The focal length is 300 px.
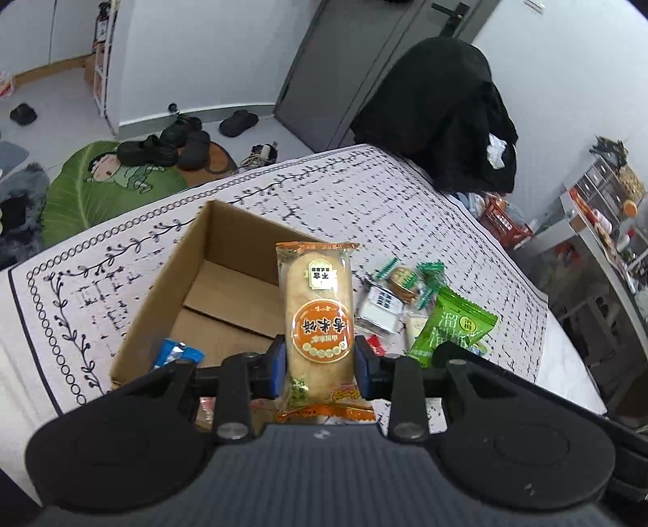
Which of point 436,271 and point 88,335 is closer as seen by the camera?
point 88,335

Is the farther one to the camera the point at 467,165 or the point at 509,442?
the point at 467,165

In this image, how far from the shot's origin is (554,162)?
2.547 feet

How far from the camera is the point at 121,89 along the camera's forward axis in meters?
0.825

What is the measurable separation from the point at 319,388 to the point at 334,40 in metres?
1.539

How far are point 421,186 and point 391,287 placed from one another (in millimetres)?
343

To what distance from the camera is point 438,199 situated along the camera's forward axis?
0.653m

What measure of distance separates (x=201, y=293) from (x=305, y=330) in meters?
0.214

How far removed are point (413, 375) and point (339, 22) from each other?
1569 mm

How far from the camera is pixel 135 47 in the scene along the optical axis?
722mm

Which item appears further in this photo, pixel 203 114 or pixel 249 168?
pixel 203 114

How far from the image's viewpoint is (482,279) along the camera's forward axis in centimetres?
54.3

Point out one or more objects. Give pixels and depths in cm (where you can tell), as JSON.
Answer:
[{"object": "grey door", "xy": [344, 69], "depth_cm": 118.5}, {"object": "open box", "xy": [226, 292], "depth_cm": 32.4}, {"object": "bed", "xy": [364, 195], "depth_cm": 54.8}, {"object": "blue wrapper", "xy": [177, 353]}, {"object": "orange rice-cracker pack", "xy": [317, 316], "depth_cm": 13.8}]

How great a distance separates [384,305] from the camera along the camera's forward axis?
38.4 centimetres

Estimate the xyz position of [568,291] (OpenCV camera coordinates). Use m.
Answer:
(0.855, 0.071, 0.779)

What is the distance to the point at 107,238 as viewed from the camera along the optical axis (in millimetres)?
293

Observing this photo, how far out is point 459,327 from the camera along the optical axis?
0.166 metres

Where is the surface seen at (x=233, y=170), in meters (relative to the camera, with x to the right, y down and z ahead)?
(-0.353, -0.407, 1.140)
